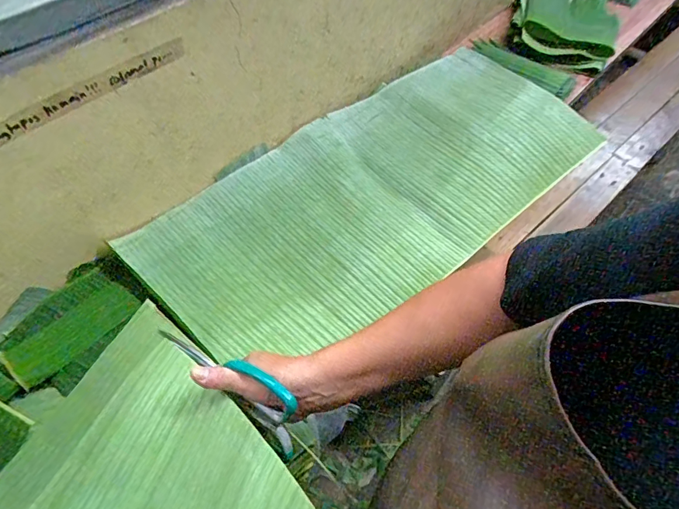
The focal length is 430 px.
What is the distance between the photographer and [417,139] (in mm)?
821

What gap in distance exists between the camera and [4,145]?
1.465ft

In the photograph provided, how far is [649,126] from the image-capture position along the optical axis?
1.361 metres

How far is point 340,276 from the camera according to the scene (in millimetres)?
664

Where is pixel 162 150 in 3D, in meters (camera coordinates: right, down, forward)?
(-0.247, -0.145, 0.595)

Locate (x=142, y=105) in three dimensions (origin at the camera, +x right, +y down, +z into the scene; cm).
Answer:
(-24.8, -18.7, 53.6)

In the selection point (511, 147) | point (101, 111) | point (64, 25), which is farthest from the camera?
point (511, 147)

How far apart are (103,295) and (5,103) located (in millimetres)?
268

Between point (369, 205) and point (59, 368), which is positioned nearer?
point (59, 368)

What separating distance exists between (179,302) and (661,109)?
5.824 feet

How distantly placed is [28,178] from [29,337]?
0.214 meters

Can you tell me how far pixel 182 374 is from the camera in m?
0.480

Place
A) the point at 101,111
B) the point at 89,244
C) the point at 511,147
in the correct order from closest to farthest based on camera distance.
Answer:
the point at 101,111 < the point at 89,244 < the point at 511,147

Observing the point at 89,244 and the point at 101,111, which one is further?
the point at 89,244

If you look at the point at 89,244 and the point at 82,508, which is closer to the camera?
the point at 82,508

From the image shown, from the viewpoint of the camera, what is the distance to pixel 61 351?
1.797ft

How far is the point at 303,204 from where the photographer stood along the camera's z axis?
715mm

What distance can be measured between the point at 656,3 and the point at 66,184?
1.486 metres

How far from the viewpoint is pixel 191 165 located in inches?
25.58

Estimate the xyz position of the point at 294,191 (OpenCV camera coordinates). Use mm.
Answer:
(-76, -107, 725)

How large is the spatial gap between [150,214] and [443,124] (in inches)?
22.16

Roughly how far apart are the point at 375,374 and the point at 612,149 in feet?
4.137

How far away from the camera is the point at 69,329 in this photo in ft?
1.857
